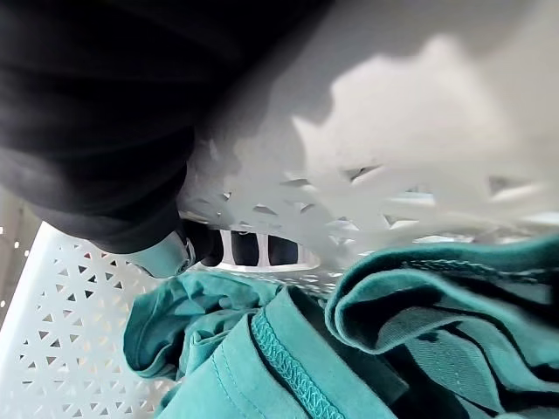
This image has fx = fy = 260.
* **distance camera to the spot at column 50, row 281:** 0.164 m
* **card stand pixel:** no card stand visible
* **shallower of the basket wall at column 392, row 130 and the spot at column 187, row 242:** the basket wall at column 392, row 130
